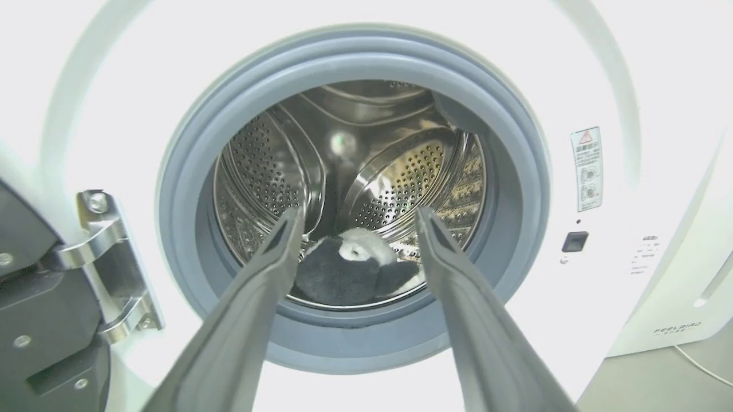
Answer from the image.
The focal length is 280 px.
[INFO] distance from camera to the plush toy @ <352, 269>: 40.4 cm
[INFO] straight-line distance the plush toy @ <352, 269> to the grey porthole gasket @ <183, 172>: 26.0 cm
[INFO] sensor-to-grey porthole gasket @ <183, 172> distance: 20.6 cm
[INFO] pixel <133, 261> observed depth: 23.0 cm
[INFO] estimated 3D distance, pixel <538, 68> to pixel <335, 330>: 34.6 cm
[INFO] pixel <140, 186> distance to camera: 20.9 cm
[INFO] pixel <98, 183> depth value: 20.3 cm
